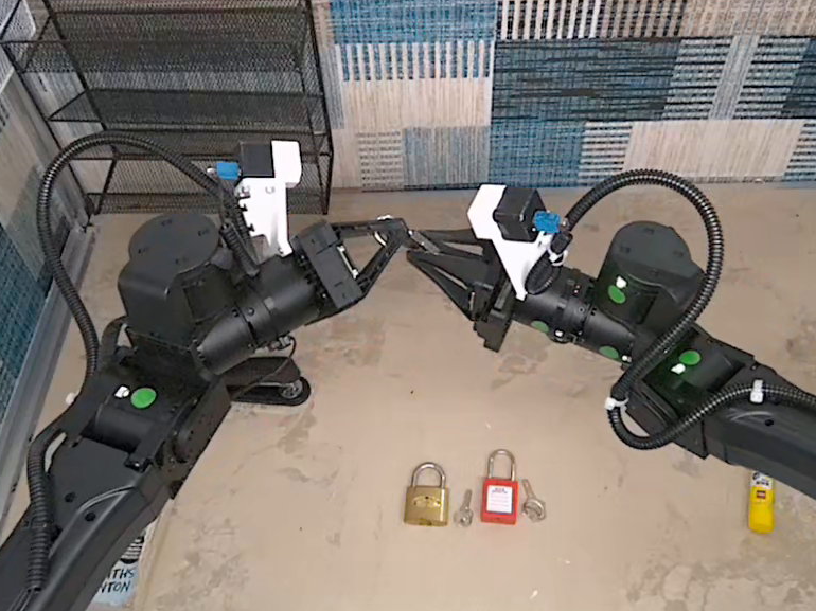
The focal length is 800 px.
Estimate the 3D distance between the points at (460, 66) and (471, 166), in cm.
17.8
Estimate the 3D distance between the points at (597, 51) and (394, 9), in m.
0.28
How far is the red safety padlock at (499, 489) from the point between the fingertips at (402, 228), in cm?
38.8
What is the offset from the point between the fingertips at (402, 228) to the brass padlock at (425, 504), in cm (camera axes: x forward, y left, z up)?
24.2, -1.6, -29.7
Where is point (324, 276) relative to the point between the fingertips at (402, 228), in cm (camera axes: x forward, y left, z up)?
-8.3, 5.2, -4.0
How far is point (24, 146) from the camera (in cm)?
112.7
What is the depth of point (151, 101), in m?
1.13
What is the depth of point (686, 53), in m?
1.11
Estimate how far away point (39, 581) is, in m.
0.44
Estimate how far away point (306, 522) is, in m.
0.91
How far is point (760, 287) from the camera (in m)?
1.13
